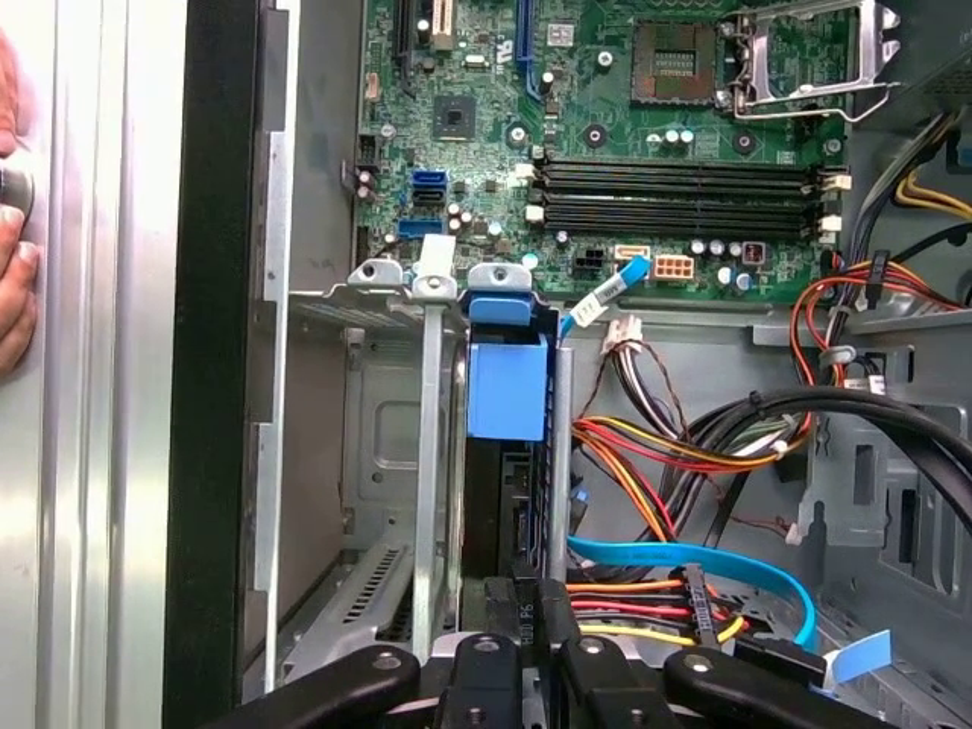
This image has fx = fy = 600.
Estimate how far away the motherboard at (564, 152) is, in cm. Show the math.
True size ≈ 24.2 cm
Edge pixels: (357, 152), (843, 152)
Size in the image = 843 - 357 = 486 px
Distance = focal length · true size / size in the image = 600 · 24.2 / 486 = 29.9 cm
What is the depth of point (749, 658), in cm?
12.6
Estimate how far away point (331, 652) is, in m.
0.188
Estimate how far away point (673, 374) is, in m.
0.311
